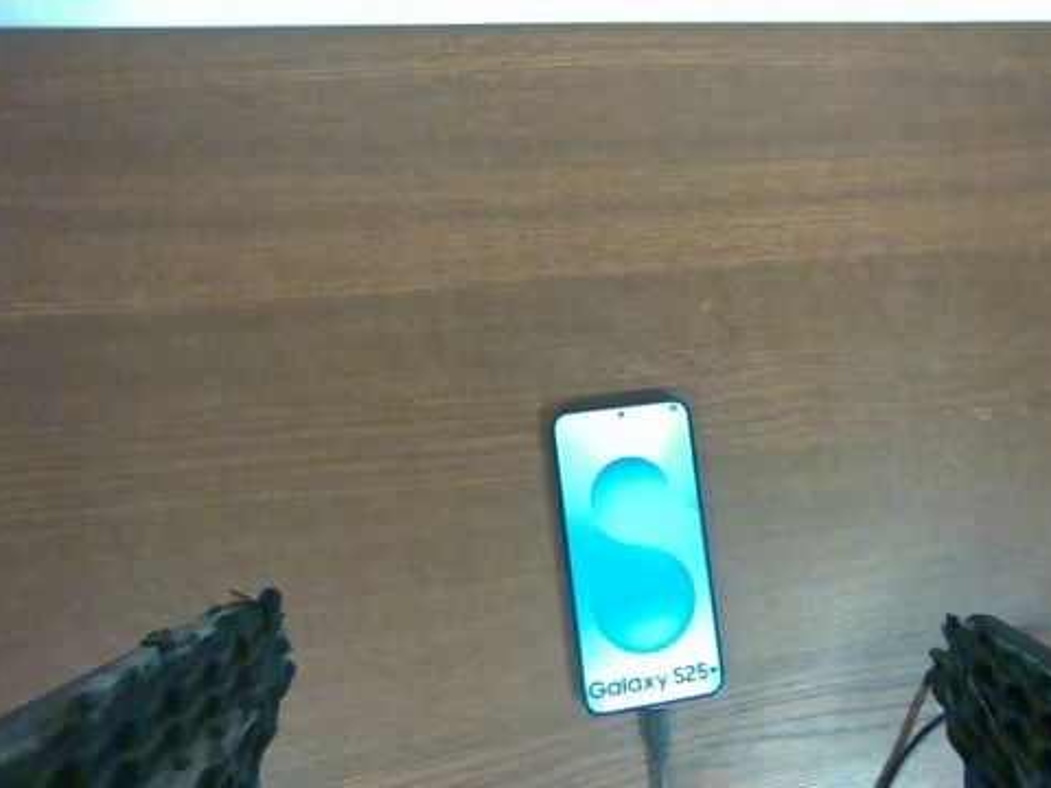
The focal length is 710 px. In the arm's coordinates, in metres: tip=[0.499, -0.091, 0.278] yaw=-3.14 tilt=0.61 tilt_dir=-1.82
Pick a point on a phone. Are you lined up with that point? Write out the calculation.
Phone: pixel (627, 452)
Going straight down, the gripper lands at: (527, 529)
Gap right in the image ≈ 0.050 m
Gap up in the image ≈ 0.041 m
Image right, in the arm's axes = (cos(yaw), sin(yaw)) = (cos(-3.14), sin(-3.14)) = (-1.000, -0.002)
Image up, in the arm's axes = (-sin(yaw), cos(yaw)) = (0.002, -1.000)
Move = gap right × image right + gap up × image up = 0.050 × (-1.000, -0.002) + 0.041 × (0.002, -1.000) = (-0.050, -0.041) m
Target = tip + move = (0.499, -0.091) + (-0.050, -0.041) = (0.449, -0.132) m
Length of the move = √((-0.050)² + (-0.041)²) = 0.065 m
Lined up (within 0.02 m)? 0.065 ≥ 0.02, so no
